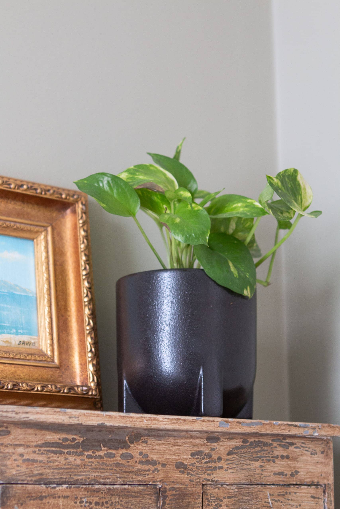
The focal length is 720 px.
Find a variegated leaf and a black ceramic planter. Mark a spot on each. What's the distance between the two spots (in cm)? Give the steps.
Variegated leaf: pixel (228, 263), depth ~ 79.0 cm
Black ceramic planter: pixel (184, 345), depth ~ 77.0 cm
Offset across the image ~ 10.0 cm
Depth offset = 79.0 - 77.0 = 2.0 cm
Distance = sqrt(offset across the image**2 + depth offset**2) = sqrt(10.0**2 + 2.0**2) = 10.2 cm
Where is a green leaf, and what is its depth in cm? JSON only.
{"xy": [110, 193], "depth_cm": 79.3}
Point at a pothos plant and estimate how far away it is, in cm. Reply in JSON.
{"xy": [205, 216], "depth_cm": 76.2}
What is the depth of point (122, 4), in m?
1.07
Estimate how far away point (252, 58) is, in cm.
123.1
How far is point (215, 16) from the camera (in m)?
1.20
